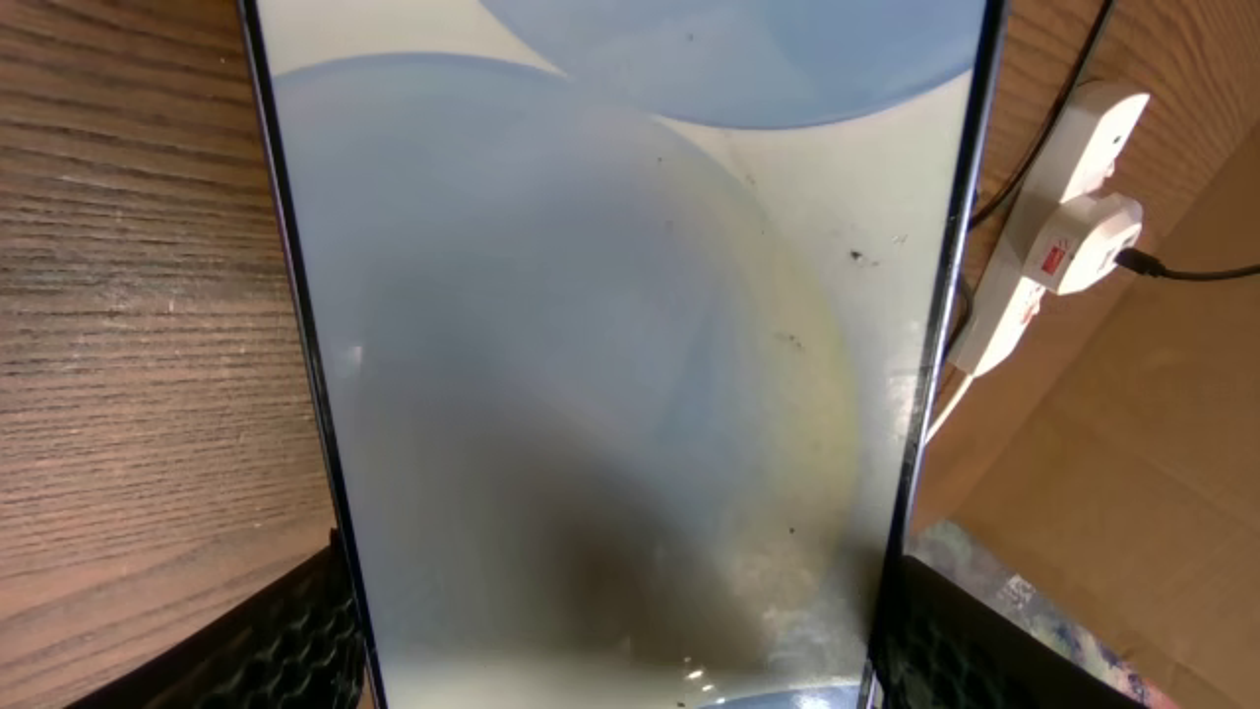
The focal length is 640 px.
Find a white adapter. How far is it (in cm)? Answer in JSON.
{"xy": [1070, 227], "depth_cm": 36.5}
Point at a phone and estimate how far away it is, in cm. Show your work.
Position in the image: (623, 195)
Endpoints: (306, 353), (940, 353)
Size in the image = 940 - 306 = 634 px
True size ~ 7.4 cm
Distance = focal length * true size / size in the image = 640 * 7.4 / 634 = 7.5 cm
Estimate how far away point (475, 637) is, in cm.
8.9
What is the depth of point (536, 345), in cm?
7.4
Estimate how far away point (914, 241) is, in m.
0.070
